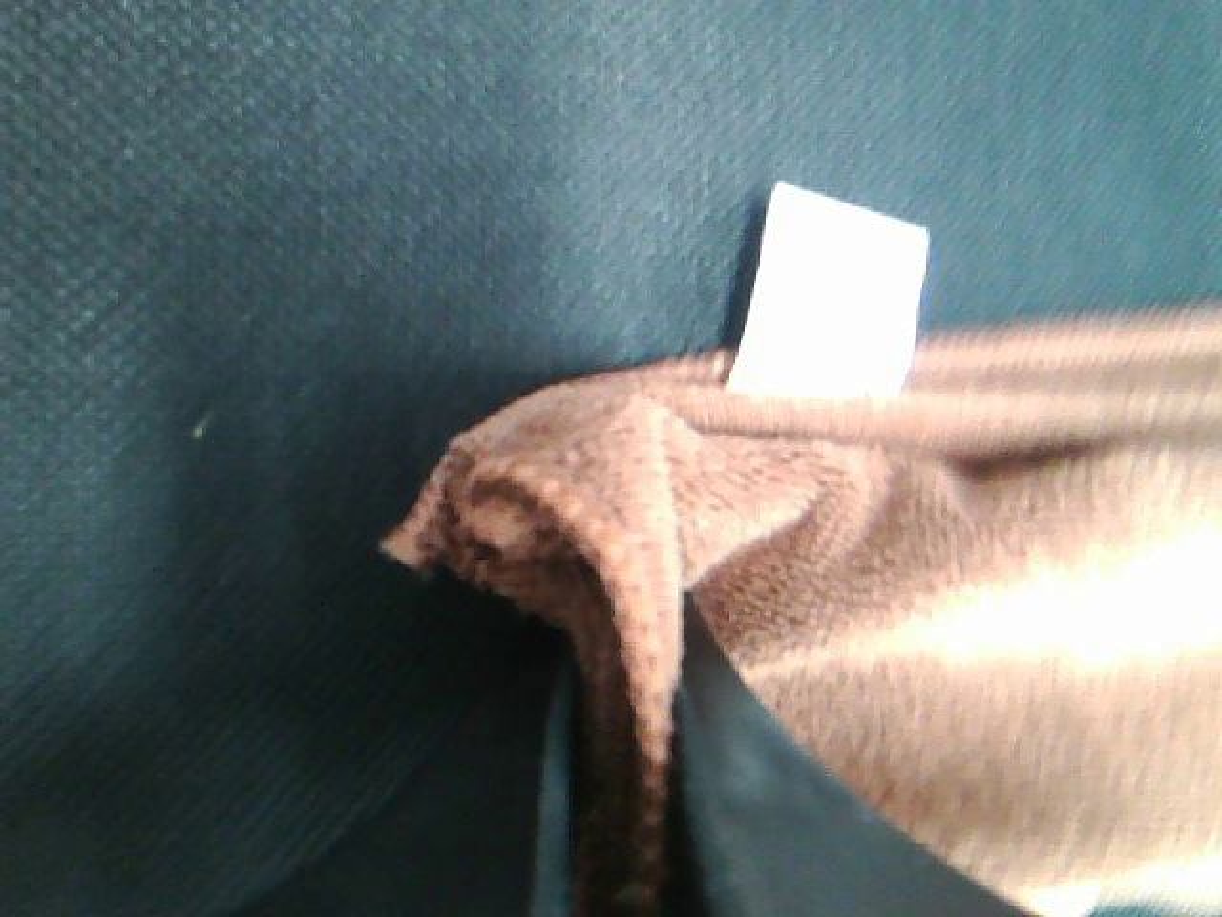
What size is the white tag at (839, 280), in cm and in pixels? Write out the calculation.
Real span ≈ 2.7 cm
Edges: (814, 395), (857, 205)
Span in the image = √((857 − 814)² + (395 − 205)²) = 195 px
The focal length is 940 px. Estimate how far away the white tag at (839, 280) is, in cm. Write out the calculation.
Distance = focal length × real span ÷ span in the image = 940 × 2.7 ÷ 195 = 13.0 cm
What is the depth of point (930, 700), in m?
0.127
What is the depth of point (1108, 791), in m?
0.134
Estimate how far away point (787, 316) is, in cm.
12.5
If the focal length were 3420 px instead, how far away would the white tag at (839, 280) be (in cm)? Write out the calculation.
Distance = focal length × real span ÷ span in the image = 3420 × 2.7 ÷ 195 = 47.4 cm
